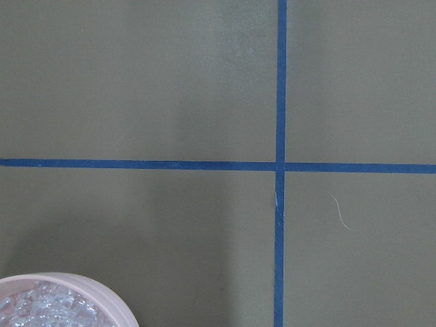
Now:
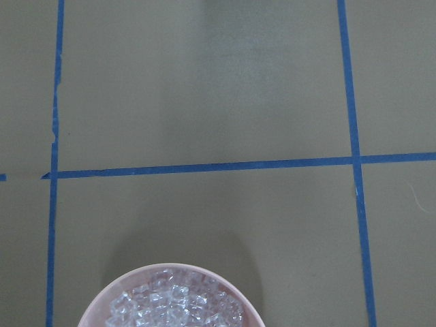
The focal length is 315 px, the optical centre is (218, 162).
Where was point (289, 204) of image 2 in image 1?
[203, 211]
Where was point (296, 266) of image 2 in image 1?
[205, 277]
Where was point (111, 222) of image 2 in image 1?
[13, 216]
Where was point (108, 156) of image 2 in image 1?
[14, 144]
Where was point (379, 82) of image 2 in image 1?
[314, 81]
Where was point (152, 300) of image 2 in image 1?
[35, 307]
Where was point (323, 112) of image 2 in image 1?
[249, 110]
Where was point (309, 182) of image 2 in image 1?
[227, 187]
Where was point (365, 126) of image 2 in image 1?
[293, 129]
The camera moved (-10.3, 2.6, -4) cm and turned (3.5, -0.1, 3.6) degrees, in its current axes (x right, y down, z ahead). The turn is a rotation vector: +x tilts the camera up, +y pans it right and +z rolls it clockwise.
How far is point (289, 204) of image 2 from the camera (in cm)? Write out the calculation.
In image 1: (203, 211)
Lens distortion: small
With the camera's turn undone = (203, 211) rotated by (-3.5, 0.1, -3.6) degrees = (207, 232)
Parallax in x = 207 - 289 = -82 px
Pixels from centre = 207 - 218 = -11 px
Depth = (focal length · move right - pixels from centre · move ahead) / parallax = (315 · (-10.3) - (-11) · (-4)) / (-82) = (-3244.5 - 44) / (-82) = -3288.5 / (-82) = 40.1 cm
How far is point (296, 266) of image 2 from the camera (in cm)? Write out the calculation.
In image 1: (205, 277)
Lens distortion: small
With the camera's turn undone = (205, 277) rotated by (-3.5, 0.1, -3.6) degrees = (213, 300)
Parallax in x = 213 - 296 = -83 px
Pixels from centre = 213 - 218 = -5 px
Depth = (focal length · move right - pixels from centre · move ahead) / parallax = (315 · (-10.3) - (-5) · (-4)) / (-83) = (-3244.5 - 20) / (-83) = -3264.5 / (-83) = 39.3 cm
